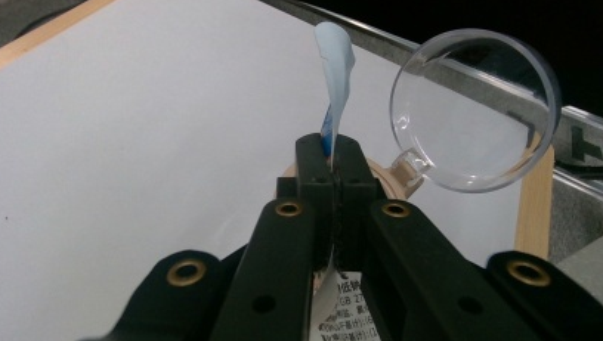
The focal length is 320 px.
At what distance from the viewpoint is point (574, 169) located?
4.057 feet

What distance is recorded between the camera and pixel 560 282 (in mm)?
58

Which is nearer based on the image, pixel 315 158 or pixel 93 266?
pixel 315 158

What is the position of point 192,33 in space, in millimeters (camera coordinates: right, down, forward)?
(-126, -160, 372)

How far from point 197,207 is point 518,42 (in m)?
0.236

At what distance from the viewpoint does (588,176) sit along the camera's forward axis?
1.212 meters

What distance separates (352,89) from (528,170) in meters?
0.247

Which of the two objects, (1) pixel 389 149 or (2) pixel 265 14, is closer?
(1) pixel 389 149

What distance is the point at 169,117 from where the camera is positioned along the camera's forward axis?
30.6 centimetres

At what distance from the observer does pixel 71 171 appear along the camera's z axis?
0.264 m

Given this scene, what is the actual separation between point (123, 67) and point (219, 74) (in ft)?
0.318

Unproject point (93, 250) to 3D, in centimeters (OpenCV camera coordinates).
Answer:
(-15.3, 5.9, 23.6)

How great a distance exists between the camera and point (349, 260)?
90 mm

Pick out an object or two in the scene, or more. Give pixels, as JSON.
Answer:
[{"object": "clear cup", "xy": [475, 114]}]

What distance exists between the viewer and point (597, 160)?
4.214 ft

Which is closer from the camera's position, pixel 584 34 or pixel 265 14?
pixel 265 14

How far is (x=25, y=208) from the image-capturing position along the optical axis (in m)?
0.244

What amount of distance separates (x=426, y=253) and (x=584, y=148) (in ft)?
5.581
